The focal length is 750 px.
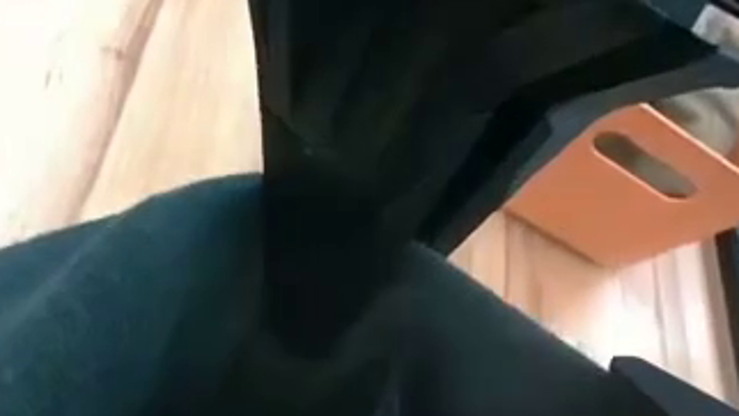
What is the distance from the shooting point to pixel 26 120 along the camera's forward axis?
0.317 meters

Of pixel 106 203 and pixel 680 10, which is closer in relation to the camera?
pixel 680 10

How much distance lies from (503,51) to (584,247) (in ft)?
1.084

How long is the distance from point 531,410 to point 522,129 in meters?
0.044

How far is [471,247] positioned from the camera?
1.290 feet

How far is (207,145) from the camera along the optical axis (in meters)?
0.349

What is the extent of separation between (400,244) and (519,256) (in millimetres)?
291

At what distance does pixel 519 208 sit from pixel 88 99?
0.219m

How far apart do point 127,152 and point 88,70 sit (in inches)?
1.71

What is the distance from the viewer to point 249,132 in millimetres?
365

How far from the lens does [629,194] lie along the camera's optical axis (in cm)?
36.5

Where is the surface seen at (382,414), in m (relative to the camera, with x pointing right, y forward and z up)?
(0.002, 0.087, -0.024)

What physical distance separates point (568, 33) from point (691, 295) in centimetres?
41.1

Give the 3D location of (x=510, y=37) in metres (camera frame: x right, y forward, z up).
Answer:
(0.019, 0.100, 0.023)

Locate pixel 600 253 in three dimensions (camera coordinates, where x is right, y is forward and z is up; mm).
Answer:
(132, 414, -26)

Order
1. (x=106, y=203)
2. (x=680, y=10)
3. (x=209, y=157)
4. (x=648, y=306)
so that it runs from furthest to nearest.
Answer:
1. (x=648, y=306)
2. (x=209, y=157)
3. (x=106, y=203)
4. (x=680, y=10)

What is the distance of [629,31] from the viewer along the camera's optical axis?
101mm

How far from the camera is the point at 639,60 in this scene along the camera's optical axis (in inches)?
4.25

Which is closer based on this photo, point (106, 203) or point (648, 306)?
point (106, 203)

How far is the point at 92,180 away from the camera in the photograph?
316 millimetres

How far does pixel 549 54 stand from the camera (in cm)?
10.2

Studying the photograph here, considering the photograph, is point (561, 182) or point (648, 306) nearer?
point (561, 182)

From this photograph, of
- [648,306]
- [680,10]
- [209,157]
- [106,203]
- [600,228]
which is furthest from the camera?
[648,306]
